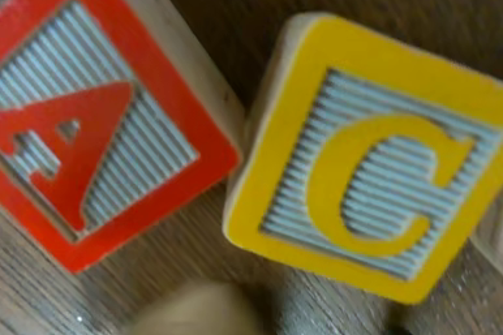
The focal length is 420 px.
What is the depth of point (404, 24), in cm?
7.1
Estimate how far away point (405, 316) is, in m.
0.10
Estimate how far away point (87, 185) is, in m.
0.05
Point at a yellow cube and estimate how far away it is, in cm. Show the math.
Position in the image: (394, 136)
Edge pixels: (334, 278), (423, 52)
Apparent span = √((423 - 334)² + (278 - 52)²) = 243 px
Real span ≈ 3.0 cm
Depth = focal length × real span / apparent span = 420 × 3.0 / 243 = 5.2 cm
